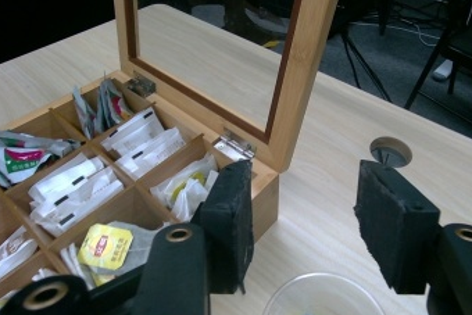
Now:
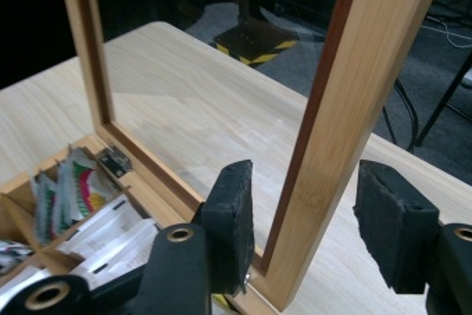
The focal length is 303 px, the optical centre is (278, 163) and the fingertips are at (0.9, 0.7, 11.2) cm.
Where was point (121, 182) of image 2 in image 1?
[148, 100]
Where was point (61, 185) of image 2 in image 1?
[100, 101]
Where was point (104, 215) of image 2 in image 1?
[136, 121]
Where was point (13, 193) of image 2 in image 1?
[59, 109]
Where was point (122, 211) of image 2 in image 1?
[150, 121]
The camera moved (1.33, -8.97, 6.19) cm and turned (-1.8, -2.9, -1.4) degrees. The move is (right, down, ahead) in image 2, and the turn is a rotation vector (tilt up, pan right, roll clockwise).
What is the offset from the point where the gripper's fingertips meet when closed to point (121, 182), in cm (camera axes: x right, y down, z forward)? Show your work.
Match in image 1: (148, 100)
Lens distortion: small
Corrected for the turn = (148, 100) rotated by (1.8, 2.9, 1.4) degrees = (167, 88)
Shift in y = 88 - 182 = -94 px
Pixels from centre = 88 - 163 = -75 px
Depth = (focal length * move down - pixels from centre * move ahead) / shift = (303 * (-8.97) - (-75) * 6.19) / (-94) = (-2717.91 - (-464.25)) / (-94) = -2253.66 / (-94) = 24.0 cm
Right of the camera = (x - centre x) * depth / focal length = (121 - 278) * 24.0 / 303 = -12.4 cm
Down from the camera = (y - centre y) * depth / focal length = (182 - 163) * 24.0 / 303 = 1.5 cm
From the fingertips = (right, down, depth) - fingertips = (-12.4, 1.5, 24.0) - (0.9, 0.7, 11.2) = (-13.3, 0.8, 12.8) cm
Between the fingers? no
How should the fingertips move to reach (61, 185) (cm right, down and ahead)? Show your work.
Match in image 1: (100, 101)
Lens distortion: small
Corrected for the turn = (100, 101) rotated by (1.8, 2.9, 1.4) degrees = (121, 89)
Shift in y = 89 - 185 = -96 px
Pixels from centre = 89 - 163 = -74 px
Depth = (focal length * move down - pixels from centre * move ahead) / shift = (303 * (-8.97) - (-74) * 6.19) / (-96) = (-2717.91 - (-458.06)) / (-96) = -2259.85 / (-96) = 23.5 cm
Right of the camera ~ -17.0 cm
Down from the camera ~ 1.7 cm
From the fingertips = (right, down, depth) - fingertips = (-17.0, 1.7, 23.5) - (0.9, 0.7, 11.2) = (-17.9, 1.0, 12.3) cm
Between the fingers? no
